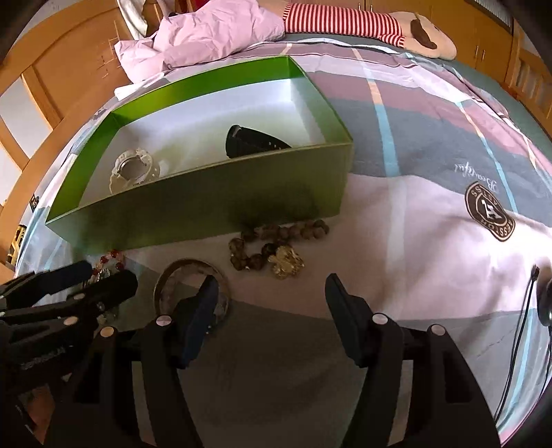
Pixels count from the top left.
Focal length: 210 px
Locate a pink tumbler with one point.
not visible
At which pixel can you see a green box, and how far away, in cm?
column 206, row 203, 13 cm
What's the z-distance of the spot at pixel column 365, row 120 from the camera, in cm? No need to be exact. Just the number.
23
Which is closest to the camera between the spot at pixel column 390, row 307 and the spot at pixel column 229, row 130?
spot at pixel column 390, row 307
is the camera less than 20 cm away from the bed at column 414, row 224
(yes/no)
yes
